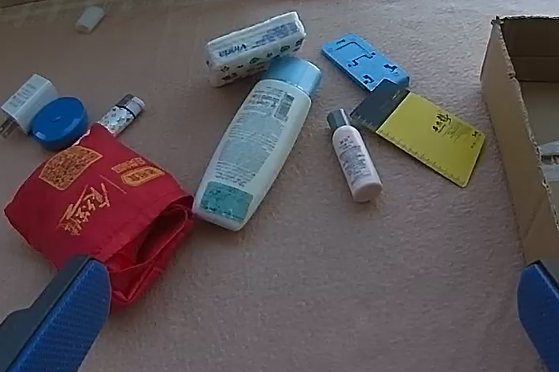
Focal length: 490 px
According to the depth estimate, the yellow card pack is 36 centimetres from the camera.
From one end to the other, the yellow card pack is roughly 10 centimetres.
